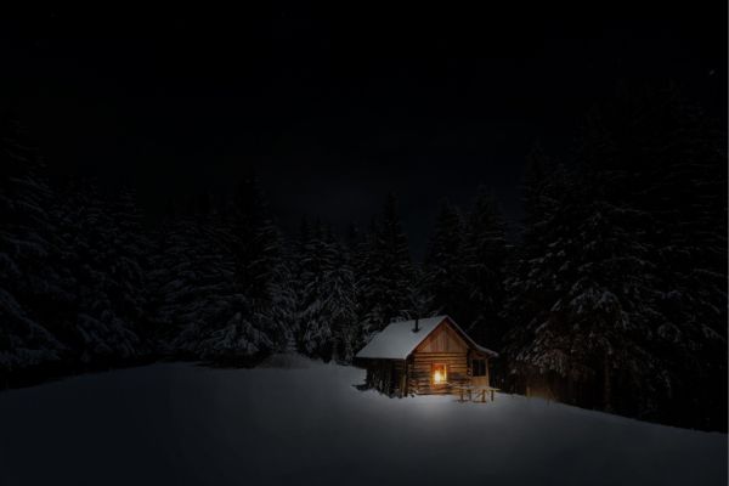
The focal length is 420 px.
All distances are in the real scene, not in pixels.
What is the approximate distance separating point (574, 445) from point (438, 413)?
7.38 meters

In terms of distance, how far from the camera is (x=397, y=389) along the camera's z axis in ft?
91.9

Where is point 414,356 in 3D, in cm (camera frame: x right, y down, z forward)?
(339, 765, 2842)

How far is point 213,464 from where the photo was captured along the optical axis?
1127 centimetres

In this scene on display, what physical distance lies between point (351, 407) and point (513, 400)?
1099 cm

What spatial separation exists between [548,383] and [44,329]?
30.2 meters

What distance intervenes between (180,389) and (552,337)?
70.2 ft

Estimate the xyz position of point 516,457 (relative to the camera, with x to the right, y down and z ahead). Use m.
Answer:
(4.59, 6.46, 12.71)

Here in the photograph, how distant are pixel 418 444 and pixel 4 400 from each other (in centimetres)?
1947

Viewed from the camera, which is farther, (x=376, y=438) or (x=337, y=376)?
(x=337, y=376)

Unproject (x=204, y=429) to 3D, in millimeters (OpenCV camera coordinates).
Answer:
(-5739, 6699, 15164)

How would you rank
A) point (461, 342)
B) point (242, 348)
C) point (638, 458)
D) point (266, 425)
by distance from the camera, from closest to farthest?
point (638, 458), point (266, 425), point (461, 342), point (242, 348)

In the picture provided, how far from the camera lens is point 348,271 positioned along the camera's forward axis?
46.7 meters

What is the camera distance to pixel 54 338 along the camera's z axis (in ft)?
71.7

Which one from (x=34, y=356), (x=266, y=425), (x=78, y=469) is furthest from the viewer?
(x=34, y=356)

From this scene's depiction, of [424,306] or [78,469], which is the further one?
[424,306]

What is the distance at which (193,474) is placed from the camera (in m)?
10.5

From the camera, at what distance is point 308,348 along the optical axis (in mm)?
45438

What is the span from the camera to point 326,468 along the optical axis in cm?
1118

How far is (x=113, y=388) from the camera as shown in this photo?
24609mm

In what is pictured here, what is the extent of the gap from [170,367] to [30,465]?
28.4 m

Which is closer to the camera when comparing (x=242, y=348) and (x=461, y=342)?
(x=461, y=342)

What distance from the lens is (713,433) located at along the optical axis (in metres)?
16.7
